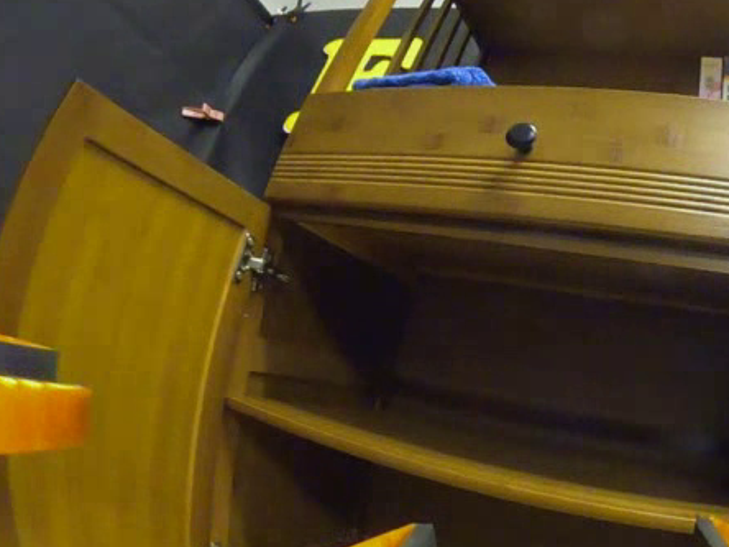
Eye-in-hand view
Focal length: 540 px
Would you say the spot at pixel (275, 128) is behind the shoe cabinet at (575, 165), depth-wise, from the camera's view? -> yes
What is the depth value of the spot at pixel (662, 480) (metres)? Just the number. -> 0.443
Is the spot at pixel (378, 53) nearer the camera than the spot at pixel (202, 243), or is it the reverse? -> spot at pixel (202, 243)
What's the camera's distance to the spot at pixel (626, 376) (metres)? Just the number. -> 0.655
If I'm looking through this camera, how far away is the spot at pixel (514, 541) (metres)? Just the number. -> 0.686
